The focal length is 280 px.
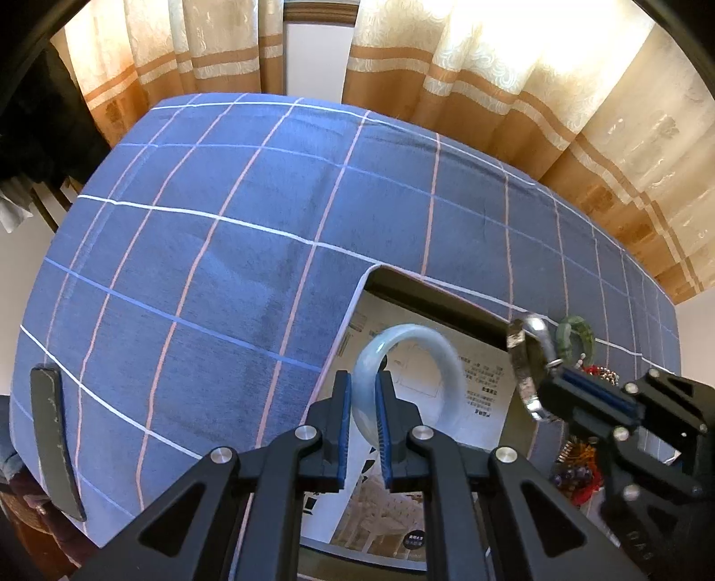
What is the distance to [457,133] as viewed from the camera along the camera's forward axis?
537mm

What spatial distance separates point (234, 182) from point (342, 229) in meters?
0.116

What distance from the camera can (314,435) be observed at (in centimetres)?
7.8

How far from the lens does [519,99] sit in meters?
0.445

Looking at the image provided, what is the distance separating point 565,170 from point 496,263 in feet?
1.971

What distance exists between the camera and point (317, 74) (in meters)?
0.526

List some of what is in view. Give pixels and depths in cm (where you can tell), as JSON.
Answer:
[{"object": "pale jade bangle", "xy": [409, 384]}, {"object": "open box", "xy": [447, 304], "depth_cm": 17.9}, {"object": "blue checked tablecloth", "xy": [223, 267], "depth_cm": 19.4}]

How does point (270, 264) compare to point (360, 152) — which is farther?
point (360, 152)

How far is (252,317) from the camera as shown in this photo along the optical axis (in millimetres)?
187

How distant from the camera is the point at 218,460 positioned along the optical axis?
0.063 metres

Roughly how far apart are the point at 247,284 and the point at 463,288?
176mm

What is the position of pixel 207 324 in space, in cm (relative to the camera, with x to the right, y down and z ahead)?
(-11.2, 1.2, 17.9)

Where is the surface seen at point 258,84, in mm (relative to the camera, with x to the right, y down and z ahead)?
(-234, -519, 447)

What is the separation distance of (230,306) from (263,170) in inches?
5.39

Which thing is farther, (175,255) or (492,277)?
(492,277)

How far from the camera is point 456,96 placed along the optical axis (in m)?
0.444

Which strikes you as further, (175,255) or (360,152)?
(360,152)

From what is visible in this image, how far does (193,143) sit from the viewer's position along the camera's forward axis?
0.758 ft
